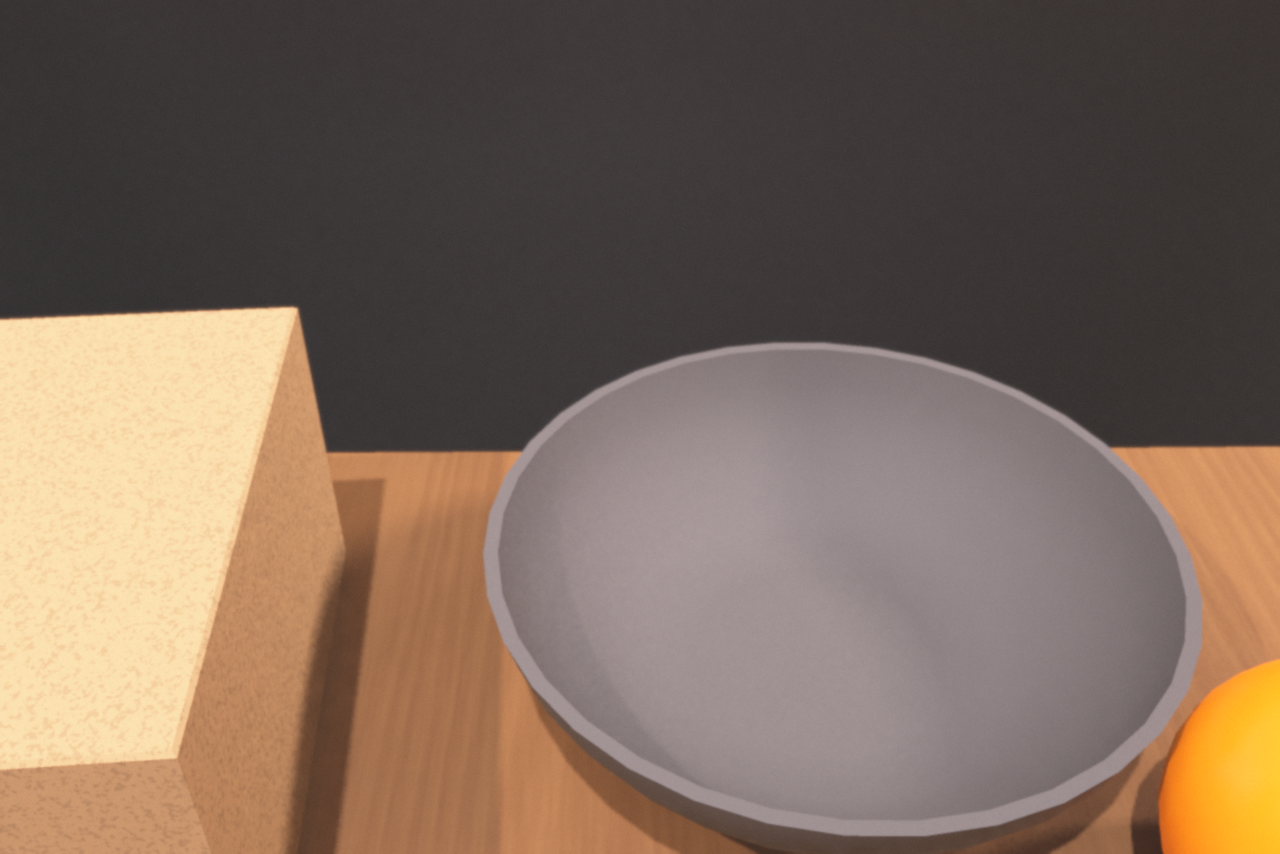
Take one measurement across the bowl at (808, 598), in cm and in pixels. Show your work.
Actual size ≈ 14.1 cm
Endpoints: (488, 598), (1201, 598)
Size in pixels = 1201 - 488 = 713 px
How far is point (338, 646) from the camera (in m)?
0.289
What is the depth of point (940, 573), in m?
0.300
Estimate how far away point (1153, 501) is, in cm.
26.7
